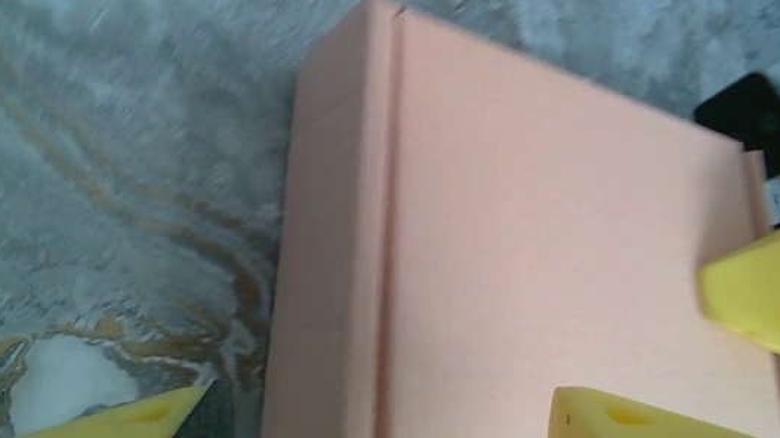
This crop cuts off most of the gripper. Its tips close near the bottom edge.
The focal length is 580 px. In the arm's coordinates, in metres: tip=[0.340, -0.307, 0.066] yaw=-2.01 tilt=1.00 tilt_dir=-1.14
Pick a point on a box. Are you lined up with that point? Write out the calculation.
Box: at (501, 230)
Spot straight below the gripper: (336, 414)
Offset right in the picture ≈ 0.039 m
Offset up in the picture ≈ 0.037 m
Picture right, in the arm's axes = (cos(yaw), sin(yaw)) = (cos(-2.01), sin(-2.01)) = (-0.425, -0.905)
Picture up, in the arm's axes = (-sin(yaw), cos(yaw)) = (0.905, -0.425)
Move = offset right × picture right + offset up × picture up = 0.039 × (-0.425, -0.905) + 0.037 × (0.905, -0.425) = (0.017, -0.051) m
New position = tip + move = (0.340, -0.307) + (0.017, -0.051) = (0.357, -0.358) m
Distance to move = √(0.017² + (-0.051)²) = 0.054 m
Lined up (within 0.02 m)? 0.054 ≥ 0.02, so no
